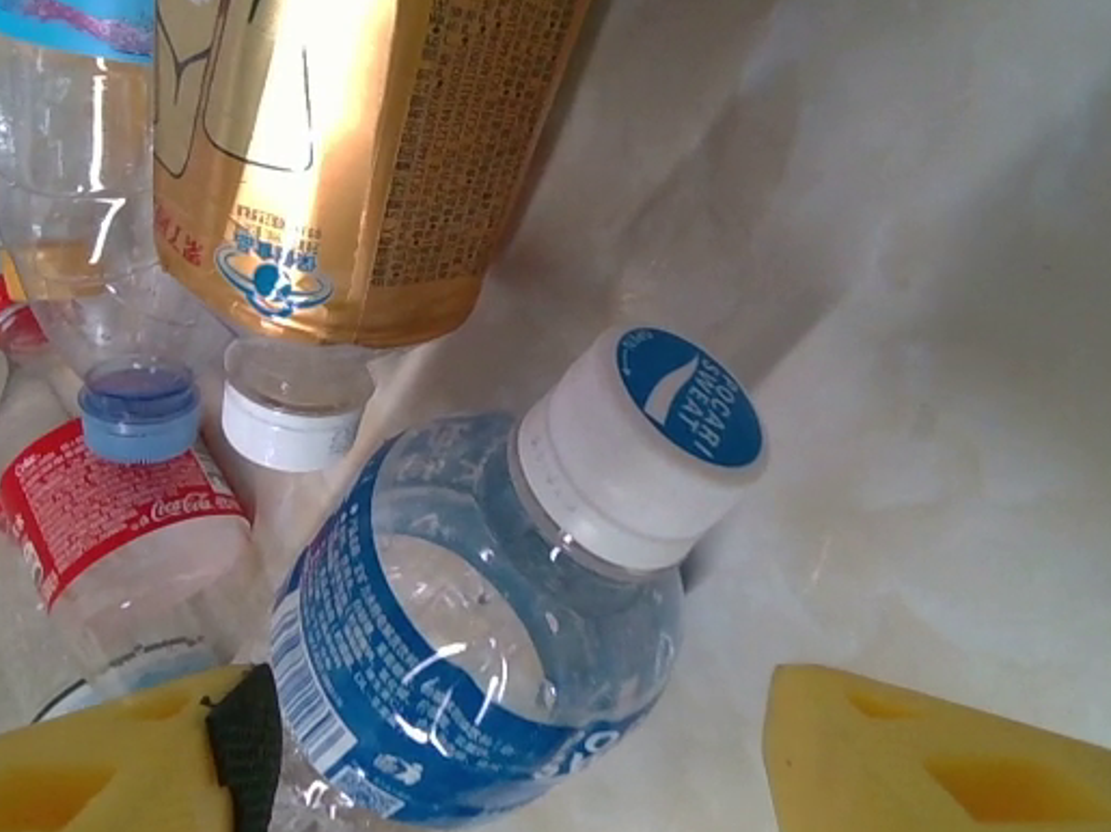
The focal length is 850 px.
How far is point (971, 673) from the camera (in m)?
0.127
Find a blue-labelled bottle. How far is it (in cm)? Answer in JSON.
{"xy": [473, 658], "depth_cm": 12.0}
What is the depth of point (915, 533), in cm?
13.0
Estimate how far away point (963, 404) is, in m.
0.122
